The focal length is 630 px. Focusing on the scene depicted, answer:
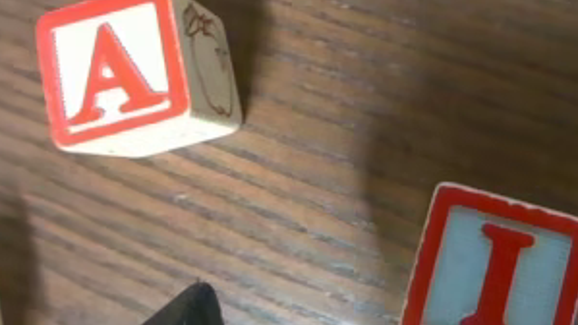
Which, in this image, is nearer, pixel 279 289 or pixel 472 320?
pixel 472 320

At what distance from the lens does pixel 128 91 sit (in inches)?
5.19

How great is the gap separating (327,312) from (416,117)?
49 mm

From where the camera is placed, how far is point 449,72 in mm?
143

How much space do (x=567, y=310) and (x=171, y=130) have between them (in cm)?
8.5

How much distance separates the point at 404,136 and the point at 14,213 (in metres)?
0.099

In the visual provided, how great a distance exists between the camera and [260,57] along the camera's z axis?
6.15 inches

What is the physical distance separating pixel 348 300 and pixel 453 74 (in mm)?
58

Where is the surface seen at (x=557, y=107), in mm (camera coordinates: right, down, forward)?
(62, -12, 135)

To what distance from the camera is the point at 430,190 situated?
0.469 feet

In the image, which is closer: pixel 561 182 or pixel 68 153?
pixel 561 182

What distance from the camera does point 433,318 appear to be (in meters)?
0.113

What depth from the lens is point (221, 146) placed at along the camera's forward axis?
15.8cm

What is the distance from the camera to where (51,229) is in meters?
0.169

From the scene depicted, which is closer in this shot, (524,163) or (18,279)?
(524,163)

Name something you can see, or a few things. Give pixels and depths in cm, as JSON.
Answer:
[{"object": "cube", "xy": [130, 68], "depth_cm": 13.2}]

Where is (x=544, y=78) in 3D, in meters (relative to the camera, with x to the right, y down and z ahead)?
(0.059, -0.019, 0.137)

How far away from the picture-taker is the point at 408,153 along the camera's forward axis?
0.475ft
